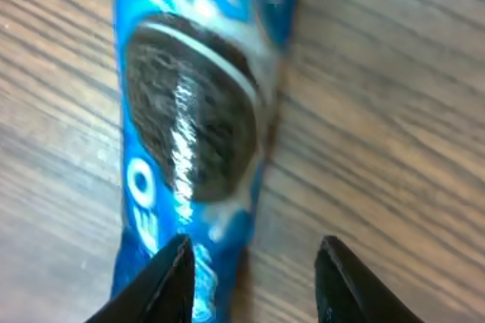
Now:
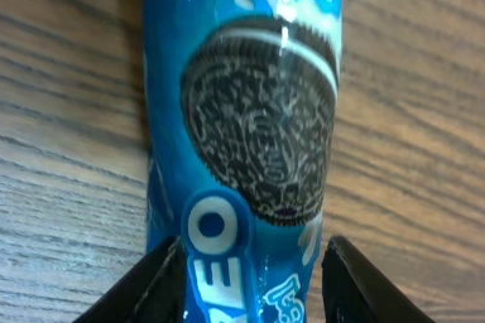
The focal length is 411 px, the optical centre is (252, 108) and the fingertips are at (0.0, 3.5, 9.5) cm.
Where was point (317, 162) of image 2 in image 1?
[219, 152]
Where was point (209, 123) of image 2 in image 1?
[134, 95]
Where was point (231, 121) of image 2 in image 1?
[145, 99]
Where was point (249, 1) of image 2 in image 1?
out of view
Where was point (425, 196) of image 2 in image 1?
[415, 221]
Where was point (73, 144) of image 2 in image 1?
[81, 91]
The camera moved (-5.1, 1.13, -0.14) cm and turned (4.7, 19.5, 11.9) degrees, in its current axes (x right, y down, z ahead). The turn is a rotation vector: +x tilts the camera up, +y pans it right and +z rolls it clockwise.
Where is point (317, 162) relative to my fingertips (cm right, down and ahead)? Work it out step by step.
Same point in image 1: (219, 152)
Lens distortion: small
With the camera's turn undone = (219, 152) rotated by (-4.7, -19.5, -11.9) degrees = (83, 214)
Shift in x = 83 − 317 = -234 px
Pixels from centre = 83 − 252 = -169 px
Depth = (focal length × move right − pixels from centre × move ahead) ÷ shift = (411 × (-5.1) − (-169) × (-0.14)) ÷ (-234) = (-2096.1 − 23.66) ÷ (-234) = -2119.76 ÷ (-234) = 9.1 cm
Right of the camera = (x − centre x) × depth ÷ focal length = (317 − 252) × 9.1 ÷ 411 = 1.4 cm
Down from the camera = (y − centre y) × depth ÷ focal length = (162 − 108) × 9.1 ÷ 411 = 1.2 cm
From the fingertips = (right, down, depth) − fingertips = (1.4, 1.2, 9.1) − (0.0, 3.5, 9.5) = (1.4, -2.3, -0.4) cm
Would the fingertips close on that exact spot? no
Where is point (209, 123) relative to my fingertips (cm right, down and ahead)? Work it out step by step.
Same point in image 1: (134, 95)
Lens distortion: small
With the camera's turn undone = (134, 95) rotated by (-4.7, -19.5, -11.9) degrees = (-37, 175)
Shift in x = -37 − 209 = -246 px
Pixels from centre = -37 − 252 = -289 px
Depth = (focal length × move right − pixels from centre × move ahead) ÷ shift = (411 × (-5.1) − (-289) × (-0.14)) ÷ (-246) = (-2096.1 − 40.46) ÷ (-246) = -2136.56 ÷ (-246) = 8.7 cm
Right of the camera = (x − centre x) × depth ÷ focal length = (209 − 252) × 8.7 ÷ 411 = -0.9 cm
Down from the camera = (y − centre y) × depth ÷ focal length = (123 − 108) × 8.7 ÷ 411 = 0.3 cm
From the fingertips = (right, down, depth) − fingertips = (-0.9, 0.3, 8.7) − (0.0, 3.5, 9.5) = (-0.9, -3.2, -0.8) cm
Would the fingertips close on that exact spot? no
